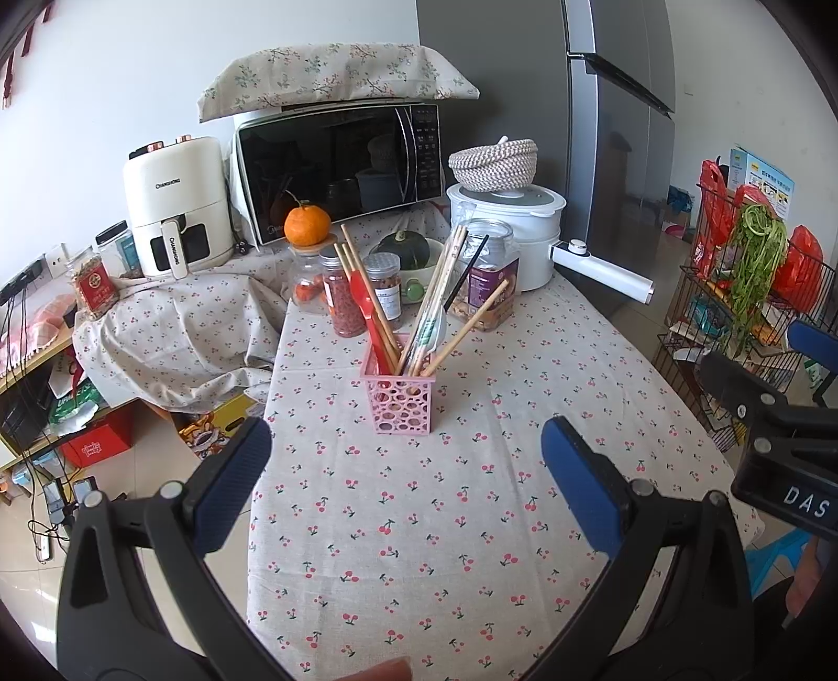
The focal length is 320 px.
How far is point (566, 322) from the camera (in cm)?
52.6
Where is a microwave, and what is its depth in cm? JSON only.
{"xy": [353, 159], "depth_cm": 59.8}
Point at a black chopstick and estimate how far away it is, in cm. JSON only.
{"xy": [484, 244], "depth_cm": 43.5}
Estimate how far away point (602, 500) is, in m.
0.065
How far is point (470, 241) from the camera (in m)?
0.454
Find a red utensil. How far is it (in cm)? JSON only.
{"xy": [356, 282], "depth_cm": 35.0}
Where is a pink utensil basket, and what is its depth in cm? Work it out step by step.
Location: (399, 401)
Endpoints: (366, 388), (431, 393)
Apparent size = √((431 - 366)² + (393 - 388)²) = 65 px
True size ≈ 6.9 cm
Distance = focal length × true size / apparent size = 320 × 6.9 / 65 = 34.0 cm
